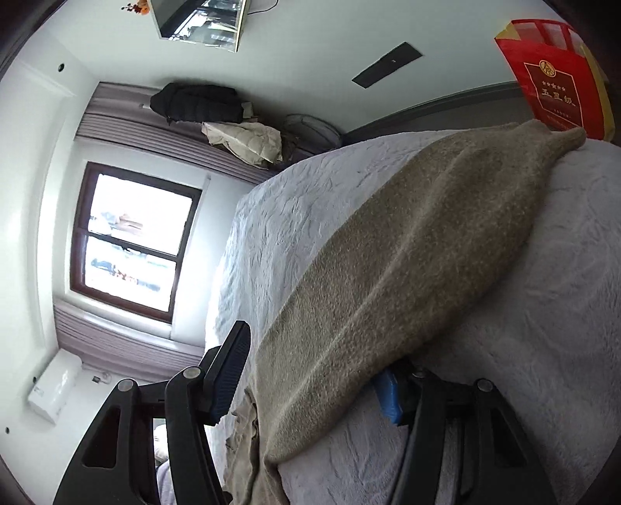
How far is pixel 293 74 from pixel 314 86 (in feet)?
0.454

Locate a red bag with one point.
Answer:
[555, 78]

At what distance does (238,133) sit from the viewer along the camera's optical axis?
1.323 metres

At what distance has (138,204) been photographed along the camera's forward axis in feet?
5.844

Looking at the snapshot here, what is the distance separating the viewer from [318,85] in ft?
3.342

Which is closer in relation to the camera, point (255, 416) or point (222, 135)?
point (255, 416)

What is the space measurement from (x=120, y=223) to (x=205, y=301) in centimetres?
115.7

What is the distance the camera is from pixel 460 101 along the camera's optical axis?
64.7cm

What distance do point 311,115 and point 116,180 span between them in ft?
6.022

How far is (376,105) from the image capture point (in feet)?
3.487

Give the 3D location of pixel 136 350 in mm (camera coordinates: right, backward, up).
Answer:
(-1657, -1828, -838)

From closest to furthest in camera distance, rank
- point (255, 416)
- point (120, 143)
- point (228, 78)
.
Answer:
1. point (255, 416)
2. point (228, 78)
3. point (120, 143)

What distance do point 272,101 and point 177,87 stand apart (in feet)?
2.402

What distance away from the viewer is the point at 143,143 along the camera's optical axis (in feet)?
4.619

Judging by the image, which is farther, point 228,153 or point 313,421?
point 228,153

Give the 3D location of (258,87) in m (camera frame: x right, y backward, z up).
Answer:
(-0.281, -1.157, 1.101)

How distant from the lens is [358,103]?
1102 millimetres

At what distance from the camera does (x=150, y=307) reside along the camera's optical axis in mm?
2082
